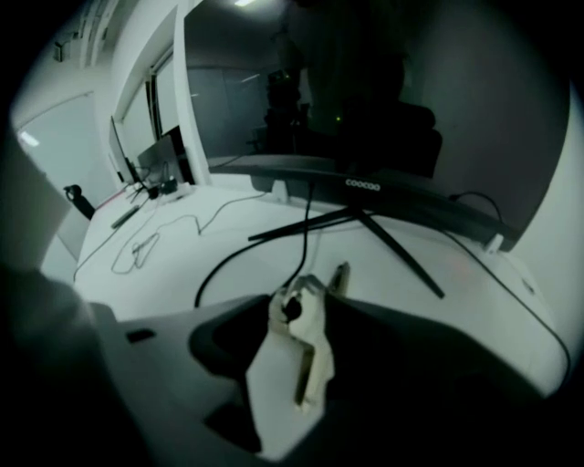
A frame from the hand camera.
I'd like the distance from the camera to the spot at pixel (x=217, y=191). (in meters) The spot at pixel (x=217, y=191) sits about 0.445 meters away.
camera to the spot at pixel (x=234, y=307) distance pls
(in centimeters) 7.5 centimeters or so.
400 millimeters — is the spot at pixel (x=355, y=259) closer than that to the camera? yes
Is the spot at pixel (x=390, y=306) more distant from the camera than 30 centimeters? no
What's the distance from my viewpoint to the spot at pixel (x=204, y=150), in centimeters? Looks like 23.0 centimeters.
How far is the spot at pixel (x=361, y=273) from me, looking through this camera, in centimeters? Estimated at 18.3 centimeters.
